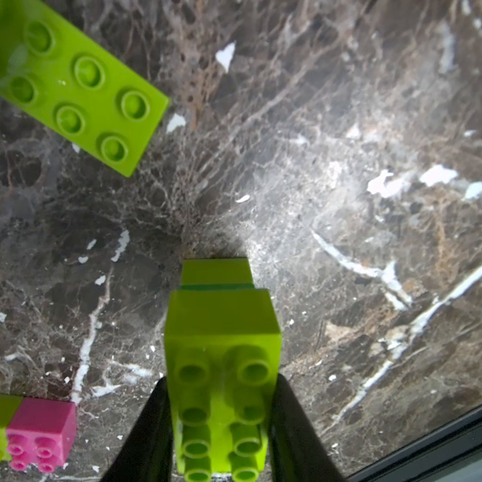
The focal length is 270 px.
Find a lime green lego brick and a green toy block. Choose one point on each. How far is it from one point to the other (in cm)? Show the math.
Lime green lego brick: at (223, 333), depth: about 7.1 cm
Green toy block: at (22, 51), depth: about 8.5 cm
Gap in the image plane: about 10.0 cm
Depth gap = 8.5 - 7.1 = 1.4 cm
Straight-line distance = sqrt(gap in the image plane^2 + depth gap^2) = sqrt(10.0^2 + 1.4^2) = 10.1 cm
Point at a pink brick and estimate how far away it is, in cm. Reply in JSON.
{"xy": [41, 430], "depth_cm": 15.8}
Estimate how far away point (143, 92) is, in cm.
9.1
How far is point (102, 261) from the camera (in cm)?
13.1
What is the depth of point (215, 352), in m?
0.072
